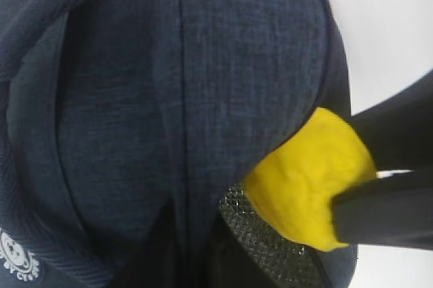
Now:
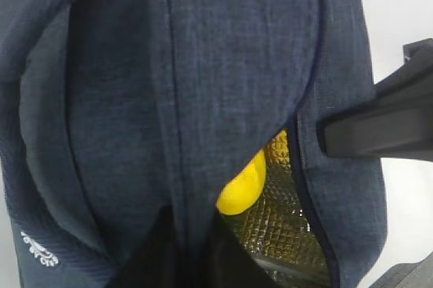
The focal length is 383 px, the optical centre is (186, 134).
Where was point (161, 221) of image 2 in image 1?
on the gripper
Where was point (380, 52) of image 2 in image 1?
out of view
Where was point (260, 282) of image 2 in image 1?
on the gripper
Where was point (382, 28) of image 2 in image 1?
out of view
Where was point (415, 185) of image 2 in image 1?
out of view
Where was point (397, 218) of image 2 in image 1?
out of view
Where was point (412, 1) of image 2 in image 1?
out of view
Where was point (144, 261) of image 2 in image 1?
on the gripper
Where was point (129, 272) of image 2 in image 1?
on the gripper
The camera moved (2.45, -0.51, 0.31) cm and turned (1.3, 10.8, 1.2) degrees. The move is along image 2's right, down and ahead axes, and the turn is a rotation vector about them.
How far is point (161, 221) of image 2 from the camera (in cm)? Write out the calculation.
Match in image 1: it moves with the camera, so can't triangulate
Estimated depth: about 10.3 cm
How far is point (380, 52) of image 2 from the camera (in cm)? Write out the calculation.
Match in image 1: out of view, so can't triangulate
Estimated depth: about 36.0 cm
